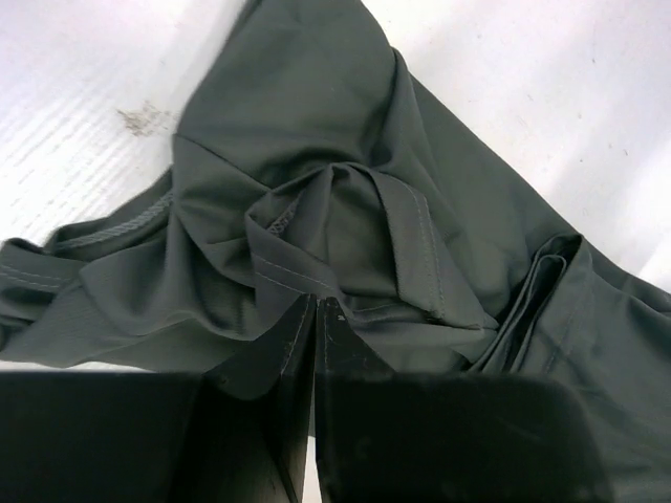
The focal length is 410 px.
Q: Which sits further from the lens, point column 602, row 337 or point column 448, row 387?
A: Point column 602, row 337.
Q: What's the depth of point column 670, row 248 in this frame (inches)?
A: 12.4 inches.
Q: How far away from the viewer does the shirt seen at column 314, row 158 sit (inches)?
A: 7.4 inches.
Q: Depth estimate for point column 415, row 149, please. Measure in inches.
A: 7.9 inches.
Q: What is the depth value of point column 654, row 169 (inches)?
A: 11.6 inches.
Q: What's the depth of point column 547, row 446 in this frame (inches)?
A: 1.2 inches.
